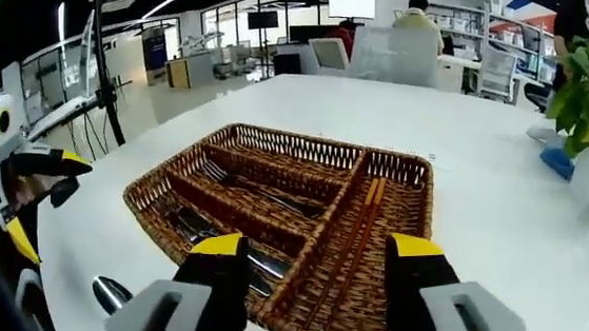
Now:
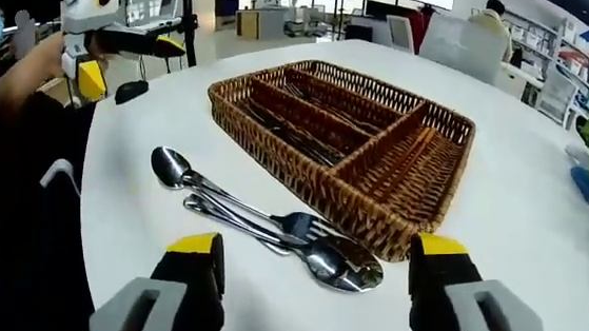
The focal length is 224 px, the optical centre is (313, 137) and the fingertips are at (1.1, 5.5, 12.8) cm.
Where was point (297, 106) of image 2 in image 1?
[218, 205]
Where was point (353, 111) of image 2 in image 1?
[284, 185]
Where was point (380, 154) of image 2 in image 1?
[325, 242]
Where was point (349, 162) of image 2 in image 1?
[285, 288]
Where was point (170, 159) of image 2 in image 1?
[108, 293]
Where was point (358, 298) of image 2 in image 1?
out of view
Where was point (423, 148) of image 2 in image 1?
[374, 211]
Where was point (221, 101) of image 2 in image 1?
[139, 210]
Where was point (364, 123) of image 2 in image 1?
[300, 199]
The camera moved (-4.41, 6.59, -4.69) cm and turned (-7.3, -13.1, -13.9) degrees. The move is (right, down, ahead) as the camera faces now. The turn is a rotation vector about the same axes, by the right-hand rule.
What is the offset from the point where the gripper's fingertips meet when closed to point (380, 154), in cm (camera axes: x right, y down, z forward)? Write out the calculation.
In image 1: (325, 242)
Lens distortion: too large to triangulate
Depth ≈ 26.2 cm
Right of the camera ≈ 8.2 cm
Down from the camera ≈ 2.1 cm
From the fingertips = (right, down, depth) - fingertips = (8.2, 2.1, 26.2) - (1.1, 5.5, 12.8) = (7.1, -3.4, 13.4) cm
Is that point where the fingertips would close? no
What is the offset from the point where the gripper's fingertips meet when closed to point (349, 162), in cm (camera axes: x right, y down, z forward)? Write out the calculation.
In image 1: (285, 288)
Lens distortion: too large to triangulate
Depth ≈ 20.1 cm
Right of the camera = (x - centre x) * depth / focal length = (349 - 313) * 20.1 / 224 = 3.2 cm
Down from the camera = (y - centre y) * depth / focal length = (162 - 137) * 20.1 / 224 = 2.2 cm
From the fingertips = (right, down, depth) - fingertips = (3.2, 2.2, 20.1) - (1.1, 5.5, 12.8) = (2.1, -3.3, 7.3) cm
Is that point where the fingertips would close? no
